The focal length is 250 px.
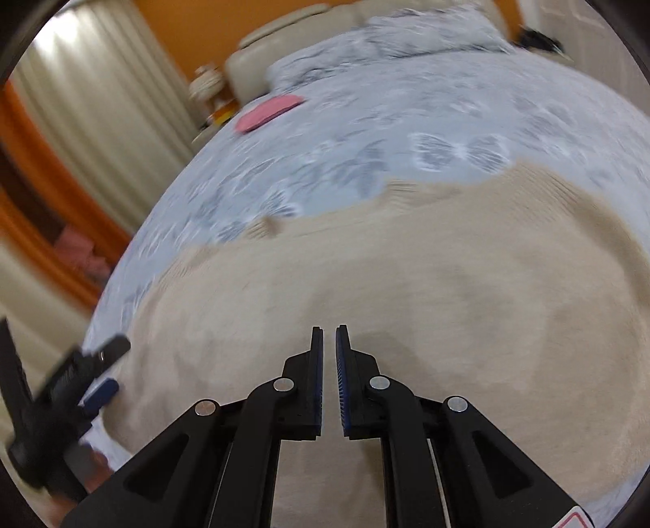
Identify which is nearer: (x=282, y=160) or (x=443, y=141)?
(x=443, y=141)

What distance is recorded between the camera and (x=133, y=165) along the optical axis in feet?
3.502

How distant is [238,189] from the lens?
0.410m

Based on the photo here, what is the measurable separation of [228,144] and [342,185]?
2.025 feet

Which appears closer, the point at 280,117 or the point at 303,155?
the point at 303,155

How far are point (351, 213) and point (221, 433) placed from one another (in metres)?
0.212

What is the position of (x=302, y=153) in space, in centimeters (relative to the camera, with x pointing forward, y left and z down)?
(39.5, 4.1, -20.5)

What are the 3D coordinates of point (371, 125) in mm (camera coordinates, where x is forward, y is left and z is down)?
(369, -75, -249)

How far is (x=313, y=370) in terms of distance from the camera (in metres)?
0.088

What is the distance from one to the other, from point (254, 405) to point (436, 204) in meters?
0.199

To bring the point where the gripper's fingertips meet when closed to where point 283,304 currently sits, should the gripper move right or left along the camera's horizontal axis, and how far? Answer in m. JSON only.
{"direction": "left", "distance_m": 0.034}

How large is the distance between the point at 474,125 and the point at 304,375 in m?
0.377

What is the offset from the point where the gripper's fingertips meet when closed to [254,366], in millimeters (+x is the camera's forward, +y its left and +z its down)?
(31, 51, 27)

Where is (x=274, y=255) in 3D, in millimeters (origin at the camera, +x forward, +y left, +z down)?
(227, 48, -17)

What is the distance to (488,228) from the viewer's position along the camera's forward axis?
160 millimetres

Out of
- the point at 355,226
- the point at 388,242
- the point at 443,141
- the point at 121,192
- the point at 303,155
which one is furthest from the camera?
the point at 121,192

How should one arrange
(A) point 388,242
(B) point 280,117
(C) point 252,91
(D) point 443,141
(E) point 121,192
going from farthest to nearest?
1. (C) point 252,91
2. (E) point 121,192
3. (B) point 280,117
4. (D) point 443,141
5. (A) point 388,242

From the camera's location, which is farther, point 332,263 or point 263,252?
point 263,252

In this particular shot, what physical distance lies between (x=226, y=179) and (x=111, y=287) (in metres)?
0.410

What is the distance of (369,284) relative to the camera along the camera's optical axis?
6.75 inches

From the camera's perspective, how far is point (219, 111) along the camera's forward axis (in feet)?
4.631

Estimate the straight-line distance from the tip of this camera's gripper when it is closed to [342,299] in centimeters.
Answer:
4.7

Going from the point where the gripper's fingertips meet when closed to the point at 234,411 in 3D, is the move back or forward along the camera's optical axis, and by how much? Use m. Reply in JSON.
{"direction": "back", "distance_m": 0.060}

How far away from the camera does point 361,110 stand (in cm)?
44.0

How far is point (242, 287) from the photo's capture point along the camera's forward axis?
0.214 metres

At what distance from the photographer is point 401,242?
0.183 meters

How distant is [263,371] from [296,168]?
1.017ft
